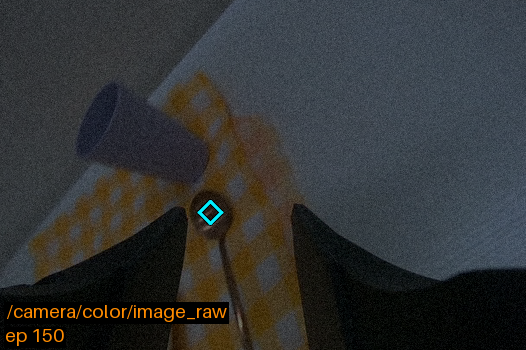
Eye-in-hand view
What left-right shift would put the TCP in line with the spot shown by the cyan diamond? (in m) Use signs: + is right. -0.035
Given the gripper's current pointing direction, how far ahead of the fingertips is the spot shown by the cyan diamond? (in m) 0.109
